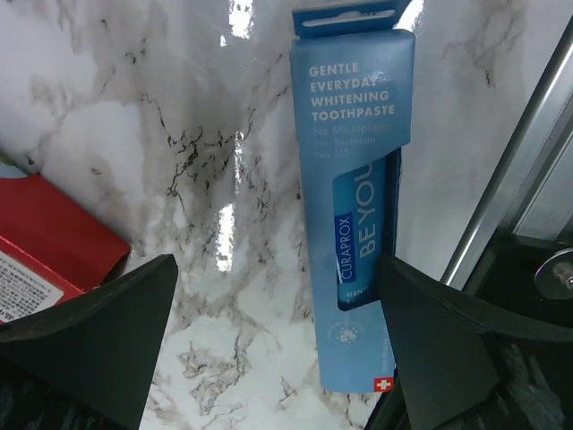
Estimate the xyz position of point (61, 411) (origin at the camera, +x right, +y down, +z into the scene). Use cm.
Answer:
(-4.9, 4.2, 7.5)

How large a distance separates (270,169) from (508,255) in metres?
0.120

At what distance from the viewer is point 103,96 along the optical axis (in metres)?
0.143

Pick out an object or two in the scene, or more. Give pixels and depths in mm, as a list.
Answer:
- blue carton (353,206): 122 mm

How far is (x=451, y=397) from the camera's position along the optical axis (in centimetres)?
8.2

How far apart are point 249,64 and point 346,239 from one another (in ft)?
0.250

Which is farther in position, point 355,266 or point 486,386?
point 355,266

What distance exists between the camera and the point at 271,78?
0.136m

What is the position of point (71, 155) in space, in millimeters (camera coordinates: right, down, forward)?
(-98, -28, 157)

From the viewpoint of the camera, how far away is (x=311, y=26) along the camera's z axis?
106 mm

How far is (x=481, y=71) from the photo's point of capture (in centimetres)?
13.3

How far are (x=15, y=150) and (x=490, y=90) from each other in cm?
20.4

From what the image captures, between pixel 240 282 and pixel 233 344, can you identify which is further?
pixel 233 344

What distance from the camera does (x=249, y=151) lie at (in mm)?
152

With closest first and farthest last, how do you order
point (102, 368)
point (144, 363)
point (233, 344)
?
point (102, 368) → point (144, 363) → point (233, 344)

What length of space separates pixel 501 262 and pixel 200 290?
0.153 meters

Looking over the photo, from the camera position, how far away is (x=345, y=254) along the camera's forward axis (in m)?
0.130

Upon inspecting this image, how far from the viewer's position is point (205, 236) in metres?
0.174
